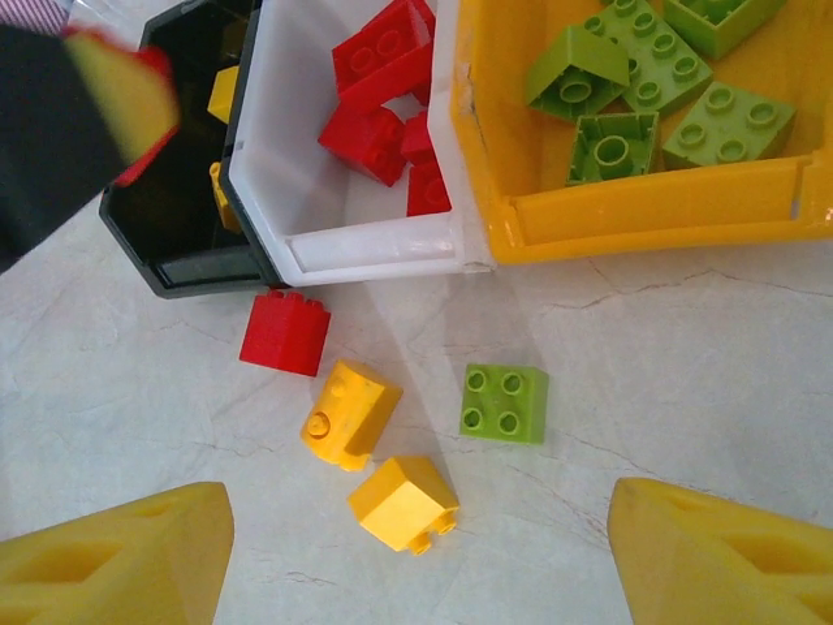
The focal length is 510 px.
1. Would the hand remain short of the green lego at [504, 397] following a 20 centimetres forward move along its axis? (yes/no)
no
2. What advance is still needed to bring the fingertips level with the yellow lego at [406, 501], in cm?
9.2 centimetres
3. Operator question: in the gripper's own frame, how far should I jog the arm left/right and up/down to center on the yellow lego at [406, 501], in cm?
0.4 centimetres left, 9.5 centimetres down
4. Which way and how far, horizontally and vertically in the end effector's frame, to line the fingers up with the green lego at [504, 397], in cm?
3.7 centimetres right, 5.3 centimetres down
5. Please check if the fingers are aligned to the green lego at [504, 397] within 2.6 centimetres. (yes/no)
no
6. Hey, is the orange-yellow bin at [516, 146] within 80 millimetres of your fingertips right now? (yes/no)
no
